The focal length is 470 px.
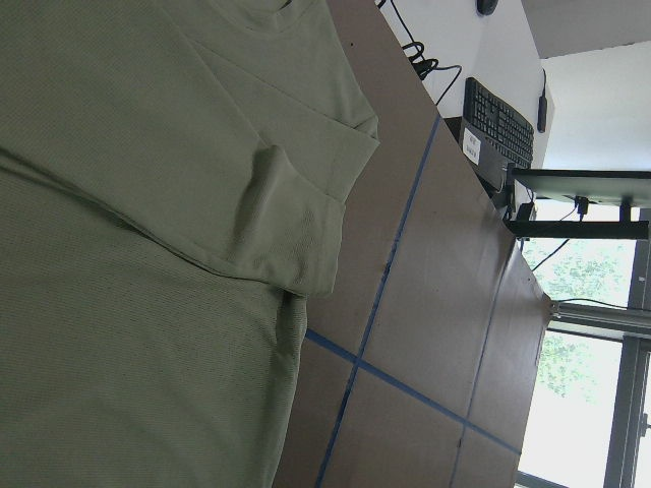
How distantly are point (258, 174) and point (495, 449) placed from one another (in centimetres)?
88.1

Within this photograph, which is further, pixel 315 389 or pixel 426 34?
pixel 426 34

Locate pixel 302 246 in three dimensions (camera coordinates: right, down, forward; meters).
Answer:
(-0.024, 0.000, 0.491)

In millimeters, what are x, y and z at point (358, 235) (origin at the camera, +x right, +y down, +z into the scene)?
(40, -14, 588)

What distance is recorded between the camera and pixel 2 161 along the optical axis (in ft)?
0.944

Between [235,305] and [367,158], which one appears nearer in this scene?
[235,305]

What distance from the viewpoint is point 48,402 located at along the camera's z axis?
1.043ft

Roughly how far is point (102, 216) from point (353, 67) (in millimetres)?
350

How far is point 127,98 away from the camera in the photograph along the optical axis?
0.346 meters

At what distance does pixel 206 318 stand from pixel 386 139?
344mm

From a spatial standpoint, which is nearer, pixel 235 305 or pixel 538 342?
pixel 235 305

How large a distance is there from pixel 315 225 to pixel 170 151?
18.1cm

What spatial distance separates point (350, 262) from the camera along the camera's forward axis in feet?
1.897

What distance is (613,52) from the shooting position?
201.0 cm

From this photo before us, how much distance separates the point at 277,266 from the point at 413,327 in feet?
1.037

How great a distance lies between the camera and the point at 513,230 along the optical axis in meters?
1.153

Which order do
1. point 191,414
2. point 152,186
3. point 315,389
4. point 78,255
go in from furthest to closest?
point 315,389 → point 191,414 → point 152,186 → point 78,255

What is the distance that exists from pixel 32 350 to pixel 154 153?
0.531 ft

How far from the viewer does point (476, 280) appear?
34.81 inches

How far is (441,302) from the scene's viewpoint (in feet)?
2.555

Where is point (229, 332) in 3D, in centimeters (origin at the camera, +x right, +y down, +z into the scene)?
(-8.9, 7.9, 43.6)

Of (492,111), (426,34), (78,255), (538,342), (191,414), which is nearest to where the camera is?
(78,255)

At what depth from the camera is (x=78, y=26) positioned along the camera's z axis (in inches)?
12.53
